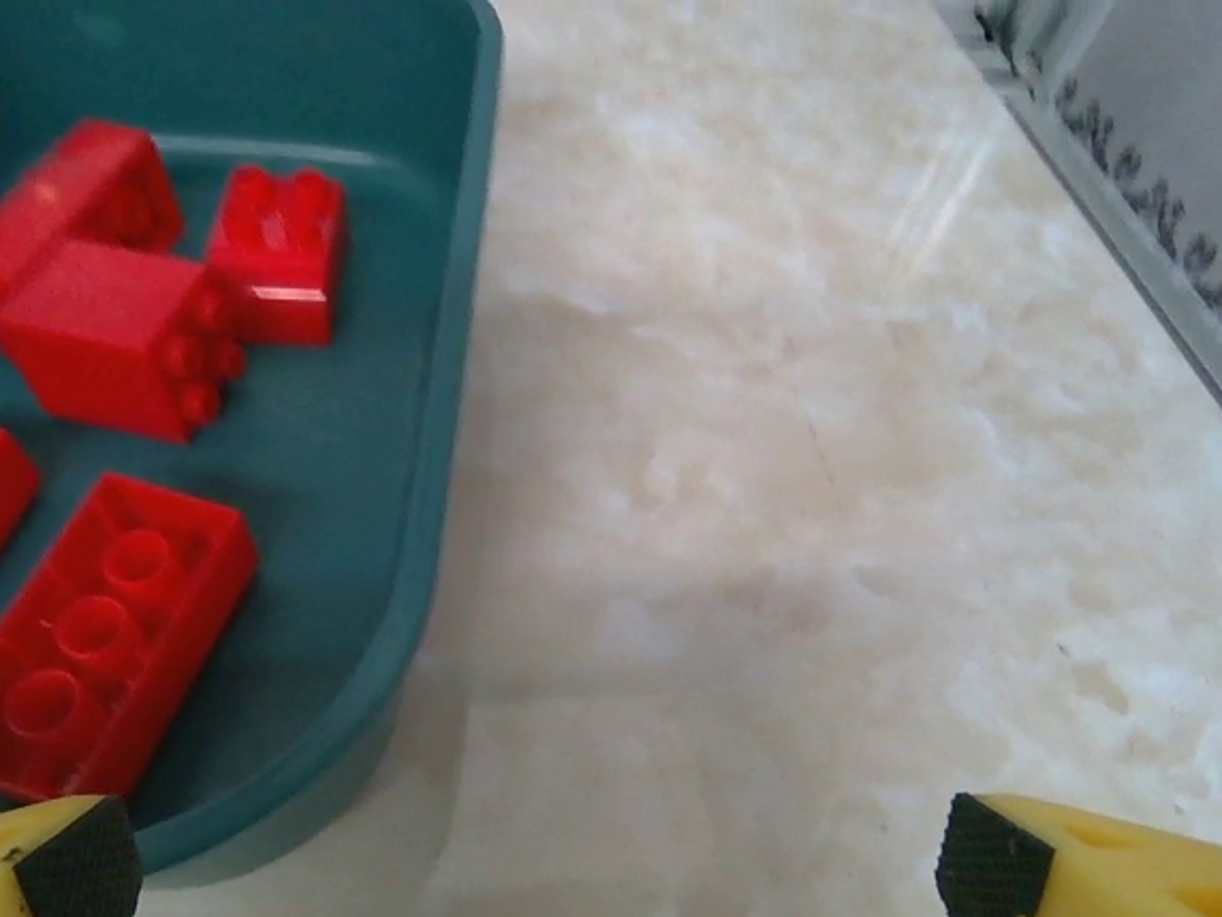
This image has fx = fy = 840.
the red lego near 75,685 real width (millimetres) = 36
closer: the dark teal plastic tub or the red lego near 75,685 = red lego
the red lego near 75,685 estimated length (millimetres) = 64
